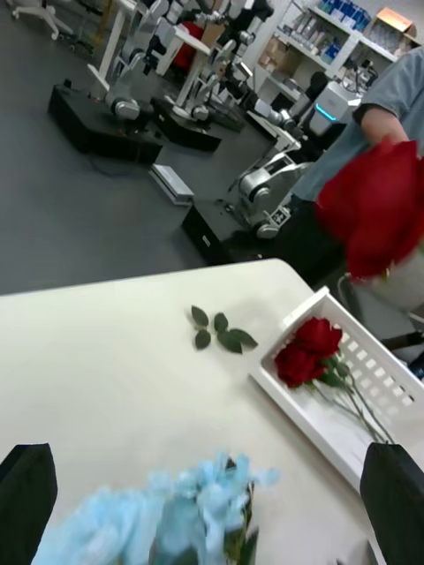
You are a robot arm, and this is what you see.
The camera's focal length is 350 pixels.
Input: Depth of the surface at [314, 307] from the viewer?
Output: ~0.70m.
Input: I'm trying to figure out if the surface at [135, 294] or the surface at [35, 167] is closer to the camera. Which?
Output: The surface at [135, 294].
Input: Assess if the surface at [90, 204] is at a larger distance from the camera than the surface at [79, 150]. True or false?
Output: False.
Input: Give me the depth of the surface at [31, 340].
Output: ~0.45m.
